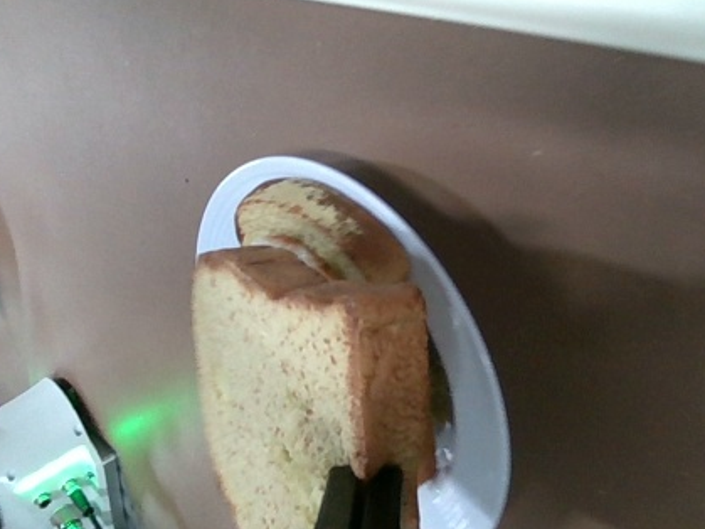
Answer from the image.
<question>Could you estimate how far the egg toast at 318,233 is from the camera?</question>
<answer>about 26.5 cm</answer>
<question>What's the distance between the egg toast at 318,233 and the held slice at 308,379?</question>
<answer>about 10.9 cm</answer>
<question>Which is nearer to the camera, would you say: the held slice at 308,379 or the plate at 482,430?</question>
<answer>the held slice</answer>
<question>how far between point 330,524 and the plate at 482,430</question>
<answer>about 14.2 cm</answer>
